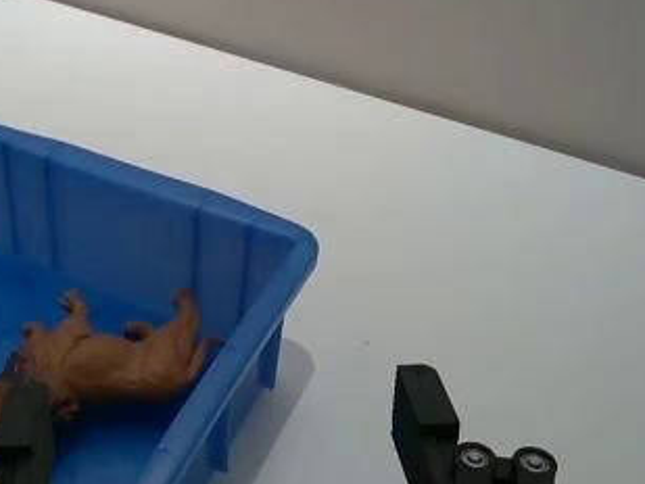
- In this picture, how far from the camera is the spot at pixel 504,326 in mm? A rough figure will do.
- Looks like 407 millimeters.
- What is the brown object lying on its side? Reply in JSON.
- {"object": "toy animal"}
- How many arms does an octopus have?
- Eight arms
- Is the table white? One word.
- Yes
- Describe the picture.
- A robot gripper's dark fingers are seen over a white table, with a plastic bin at the left holding a toy animal.
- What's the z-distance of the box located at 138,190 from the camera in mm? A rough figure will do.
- Its depth is about 335 millimeters.
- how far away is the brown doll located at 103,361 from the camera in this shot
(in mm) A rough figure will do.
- I'd estimate 309 millimeters.
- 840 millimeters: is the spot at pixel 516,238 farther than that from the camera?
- No
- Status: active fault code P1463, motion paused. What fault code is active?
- The active fault code is P1463.
